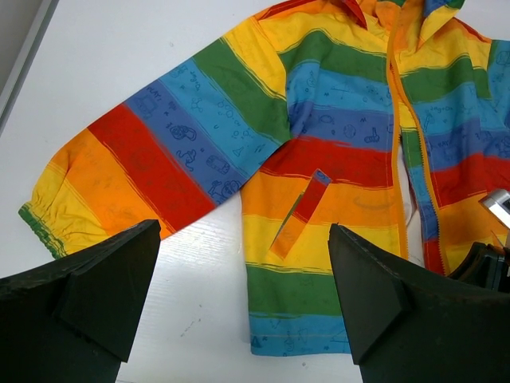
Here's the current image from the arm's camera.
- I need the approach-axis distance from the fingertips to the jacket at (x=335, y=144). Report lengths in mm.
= 242
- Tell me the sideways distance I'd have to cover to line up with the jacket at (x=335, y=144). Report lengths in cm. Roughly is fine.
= 11 to the right
